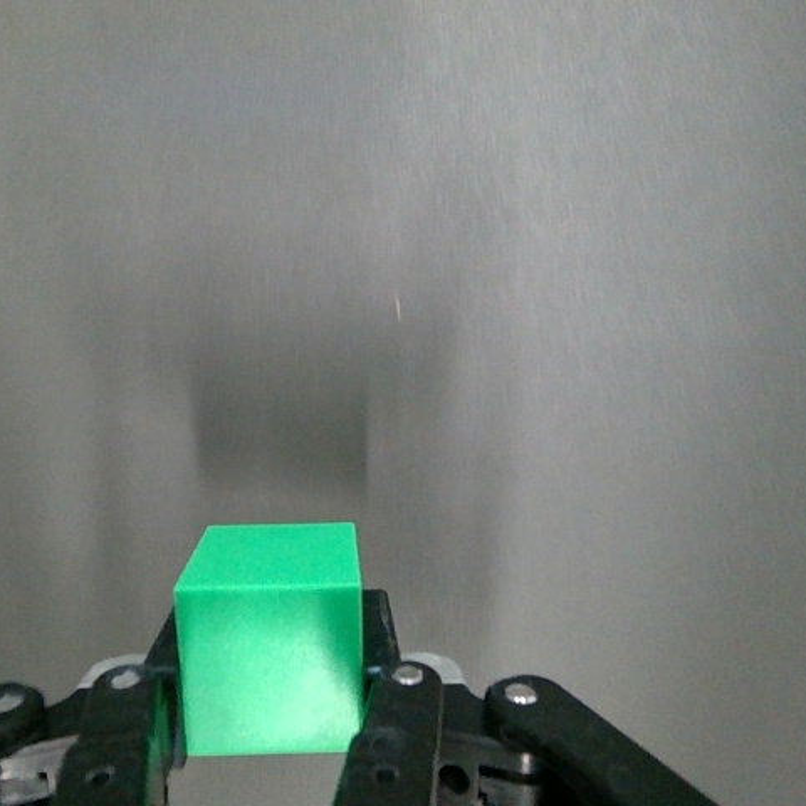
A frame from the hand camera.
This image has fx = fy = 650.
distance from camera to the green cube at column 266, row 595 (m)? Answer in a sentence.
The green cube at column 266, row 595 lies at roughly 0.126 m from the camera.
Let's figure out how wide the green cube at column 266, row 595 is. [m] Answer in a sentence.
For the green cube at column 266, row 595, the width is 0.036 m.
